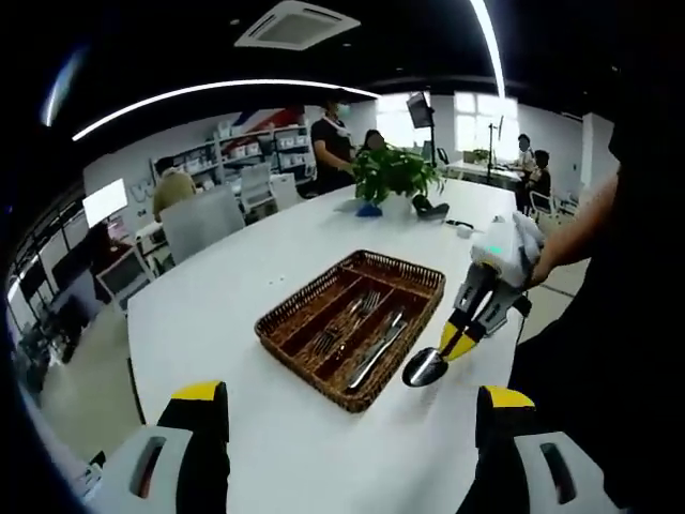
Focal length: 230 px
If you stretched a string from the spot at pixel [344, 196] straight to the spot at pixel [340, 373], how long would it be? 1.177 meters
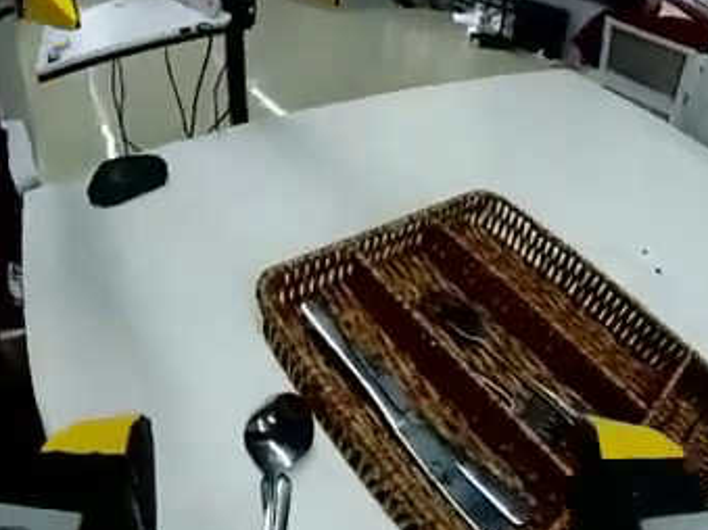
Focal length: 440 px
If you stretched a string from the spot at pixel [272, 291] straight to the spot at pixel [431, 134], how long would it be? 0.385 meters
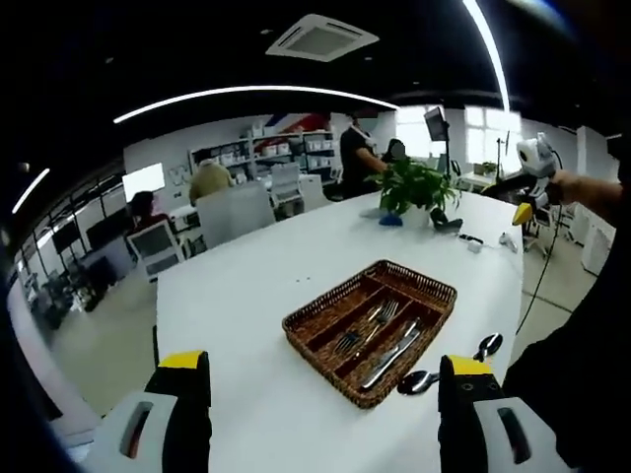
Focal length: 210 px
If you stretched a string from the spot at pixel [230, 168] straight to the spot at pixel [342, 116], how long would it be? 3.659 meters
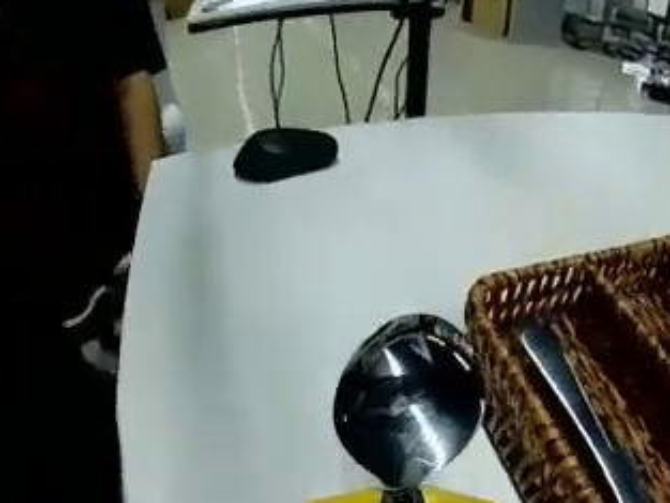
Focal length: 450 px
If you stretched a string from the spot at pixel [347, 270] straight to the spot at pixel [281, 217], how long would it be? 0.087 meters
